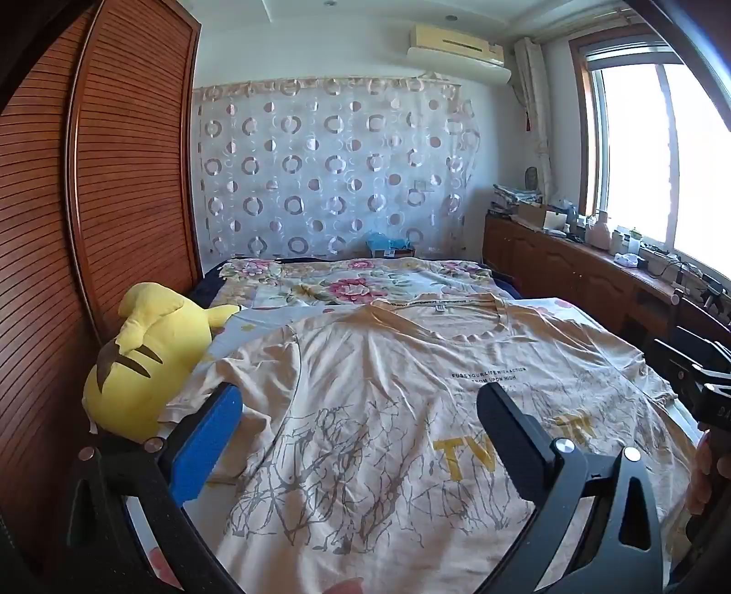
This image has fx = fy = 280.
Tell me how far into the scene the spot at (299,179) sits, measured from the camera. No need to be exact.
~1.88 m.
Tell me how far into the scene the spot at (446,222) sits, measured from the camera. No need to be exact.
~2.12 m.
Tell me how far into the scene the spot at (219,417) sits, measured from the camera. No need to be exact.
~0.08 m.
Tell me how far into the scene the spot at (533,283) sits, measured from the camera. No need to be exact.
~1.62 m.
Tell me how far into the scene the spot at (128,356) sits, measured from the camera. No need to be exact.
~0.39 m.
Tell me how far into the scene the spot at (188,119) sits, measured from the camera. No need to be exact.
~0.90 m.
